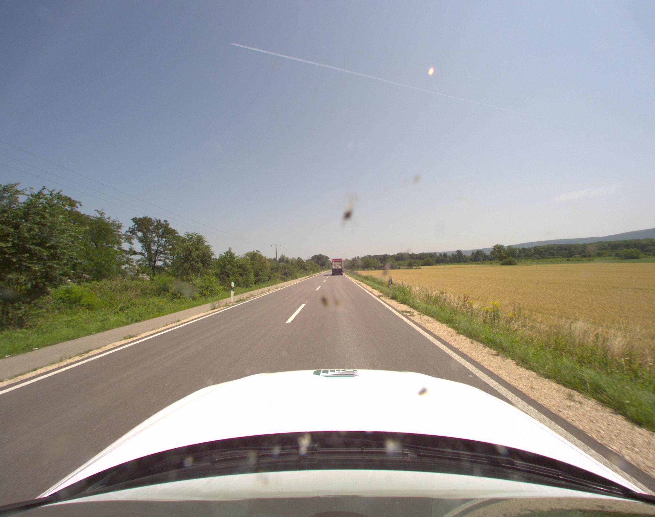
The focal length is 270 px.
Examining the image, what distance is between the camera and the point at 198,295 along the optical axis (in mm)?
17877

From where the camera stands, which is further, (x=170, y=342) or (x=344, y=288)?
(x=344, y=288)

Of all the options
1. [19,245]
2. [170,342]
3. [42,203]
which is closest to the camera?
[170,342]

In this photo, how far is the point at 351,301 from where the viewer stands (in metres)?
12.4

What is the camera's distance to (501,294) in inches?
717

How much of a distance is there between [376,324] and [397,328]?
62 cm

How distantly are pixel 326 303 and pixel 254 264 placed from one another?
22.1 metres

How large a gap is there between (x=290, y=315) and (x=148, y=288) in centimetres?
2702

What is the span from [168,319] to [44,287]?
6237 millimetres

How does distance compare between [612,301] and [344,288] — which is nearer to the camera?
[612,301]

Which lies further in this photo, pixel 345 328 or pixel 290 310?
pixel 290 310

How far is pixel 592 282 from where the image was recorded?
24070 mm

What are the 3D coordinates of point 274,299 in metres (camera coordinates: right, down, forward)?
(-2.89, 2.23, 14.78)

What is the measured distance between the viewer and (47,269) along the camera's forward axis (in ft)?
43.6

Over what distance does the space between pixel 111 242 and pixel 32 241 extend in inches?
1282

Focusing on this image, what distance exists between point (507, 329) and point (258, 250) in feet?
94.9

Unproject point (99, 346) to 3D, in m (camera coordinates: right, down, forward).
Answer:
(-6.00, 2.30, 7.14)

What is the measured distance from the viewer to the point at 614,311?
10.9m

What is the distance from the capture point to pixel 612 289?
1805cm

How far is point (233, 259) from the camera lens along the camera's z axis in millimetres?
28328

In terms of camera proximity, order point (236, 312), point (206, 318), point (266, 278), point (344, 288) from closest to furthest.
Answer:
point (206, 318)
point (236, 312)
point (344, 288)
point (266, 278)

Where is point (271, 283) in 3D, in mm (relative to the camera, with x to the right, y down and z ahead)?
(-7463, 3331, 36349)

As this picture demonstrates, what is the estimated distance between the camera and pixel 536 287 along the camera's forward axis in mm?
22386
